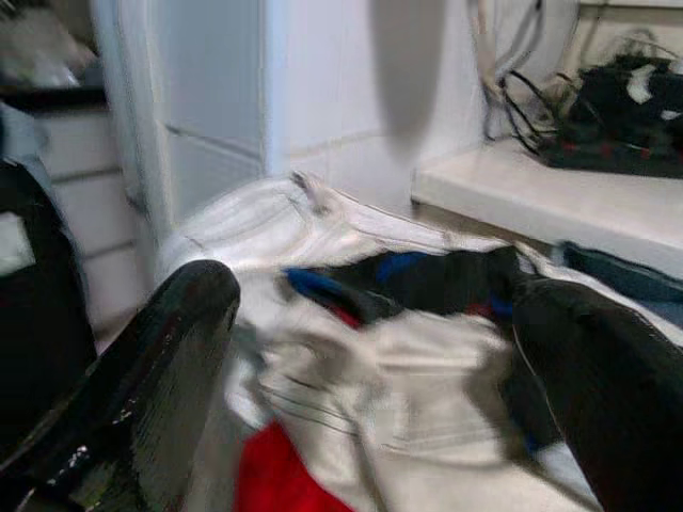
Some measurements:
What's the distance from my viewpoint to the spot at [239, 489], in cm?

23.5 centimetres

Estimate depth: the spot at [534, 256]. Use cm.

36.5 centimetres

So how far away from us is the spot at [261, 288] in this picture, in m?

0.238 metres

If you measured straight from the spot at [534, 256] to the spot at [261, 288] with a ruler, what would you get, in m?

0.245 metres

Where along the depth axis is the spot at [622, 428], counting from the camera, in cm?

6.7 centimetres

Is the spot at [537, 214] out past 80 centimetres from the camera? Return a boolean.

False

